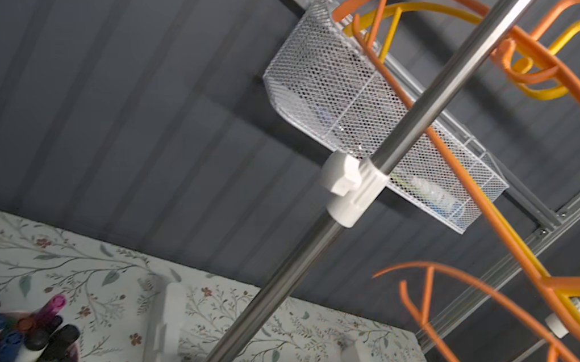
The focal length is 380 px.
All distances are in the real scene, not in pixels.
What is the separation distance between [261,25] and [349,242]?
0.423 meters

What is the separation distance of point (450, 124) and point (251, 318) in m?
0.431

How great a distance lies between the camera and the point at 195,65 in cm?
50.5

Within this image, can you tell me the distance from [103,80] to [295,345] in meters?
0.503

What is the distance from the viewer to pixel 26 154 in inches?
21.23

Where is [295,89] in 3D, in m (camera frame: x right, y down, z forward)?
(0.010, -0.103, 0.461)

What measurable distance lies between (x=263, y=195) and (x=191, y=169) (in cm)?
11.9

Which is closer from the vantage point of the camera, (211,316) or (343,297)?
(211,316)

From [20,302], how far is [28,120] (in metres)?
0.202

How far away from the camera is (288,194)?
0.653 metres

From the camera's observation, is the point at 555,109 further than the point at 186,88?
Yes

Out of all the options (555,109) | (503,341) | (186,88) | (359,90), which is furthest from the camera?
(503,341)

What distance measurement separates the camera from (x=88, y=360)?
492 mm

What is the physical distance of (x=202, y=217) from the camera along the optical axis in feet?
2.120

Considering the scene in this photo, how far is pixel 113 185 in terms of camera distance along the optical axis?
58.5 cm

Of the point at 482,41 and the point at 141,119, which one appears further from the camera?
the point at 141,119

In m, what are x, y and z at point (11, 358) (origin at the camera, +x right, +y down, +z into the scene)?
(-0.206, 0.126, 0.324)

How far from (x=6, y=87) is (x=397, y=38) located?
1.571 ft

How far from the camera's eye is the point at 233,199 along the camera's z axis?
0.638 metres

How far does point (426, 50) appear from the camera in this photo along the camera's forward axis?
533 millimetres

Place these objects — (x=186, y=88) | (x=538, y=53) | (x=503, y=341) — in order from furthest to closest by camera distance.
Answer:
(x=503, y=341), (x=186, y=88), (x=538, y=53)

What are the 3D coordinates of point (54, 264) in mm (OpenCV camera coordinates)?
(-302, 102, 555)

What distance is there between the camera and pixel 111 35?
474 millimetres
